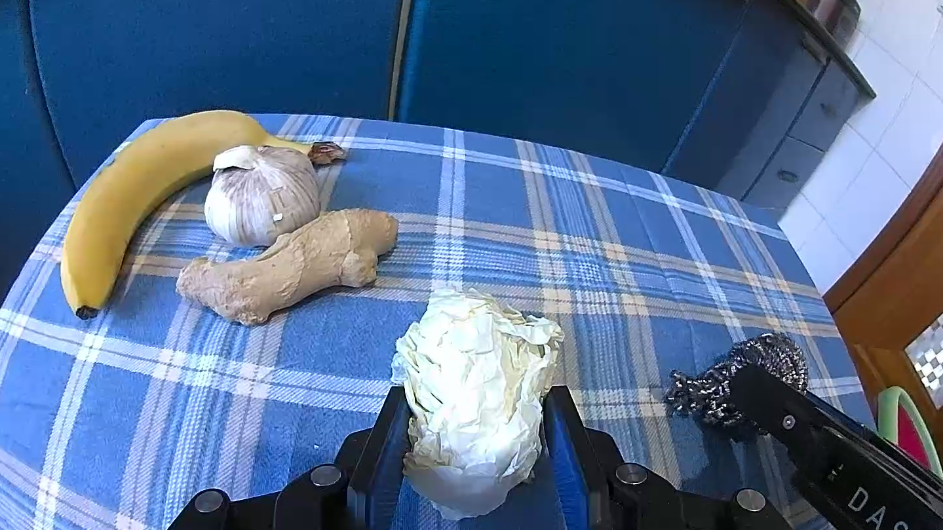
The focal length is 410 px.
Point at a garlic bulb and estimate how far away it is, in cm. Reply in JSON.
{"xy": [263, 193], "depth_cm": 14.2}
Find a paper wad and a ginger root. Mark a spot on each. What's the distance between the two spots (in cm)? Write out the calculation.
Paper wad: pixel (475, 365), depth ≈ 10.1 cm
Ginger root: pixel (340, 246), depth ≈ 14.5 cm
Gap in the image plane ≈ 6.3 cm
Depth gap = 14.5 - 10.1 = 4.4 cm
Total distance = √(gap in the image plane² + depth gap²) = √(6.3² + 4.4²) = 7.7 cm
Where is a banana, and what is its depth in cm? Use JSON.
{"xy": [176, 152], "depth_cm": 15.5}
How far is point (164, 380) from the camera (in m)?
0.113
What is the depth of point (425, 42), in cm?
33.3
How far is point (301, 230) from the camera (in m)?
0.144
